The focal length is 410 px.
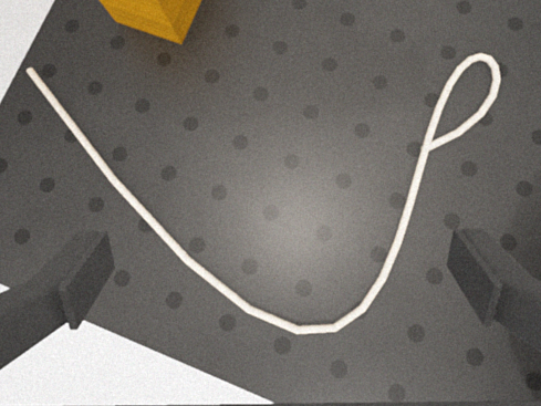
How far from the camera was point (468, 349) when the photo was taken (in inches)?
7.73

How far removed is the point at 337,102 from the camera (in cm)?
21.6

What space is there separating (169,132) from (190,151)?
0.016m

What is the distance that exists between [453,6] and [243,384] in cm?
22.8

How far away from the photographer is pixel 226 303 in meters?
0.207

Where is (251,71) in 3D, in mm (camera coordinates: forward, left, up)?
(221, 10, 72)

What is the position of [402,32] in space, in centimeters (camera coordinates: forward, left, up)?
(21.9, -7.3, 9.4)

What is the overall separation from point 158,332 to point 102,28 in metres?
0.169

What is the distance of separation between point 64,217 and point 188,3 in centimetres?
13.0

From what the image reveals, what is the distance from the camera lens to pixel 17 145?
22.5 cm

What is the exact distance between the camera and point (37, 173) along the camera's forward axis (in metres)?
0.222

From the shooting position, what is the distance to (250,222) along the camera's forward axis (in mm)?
211

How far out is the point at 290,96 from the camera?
0.716 feet

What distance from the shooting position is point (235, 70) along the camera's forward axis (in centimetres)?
22.2

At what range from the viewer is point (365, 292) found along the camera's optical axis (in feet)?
0.666

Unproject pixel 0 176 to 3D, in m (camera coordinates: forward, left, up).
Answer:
(0.223, 0.144, 0.015)
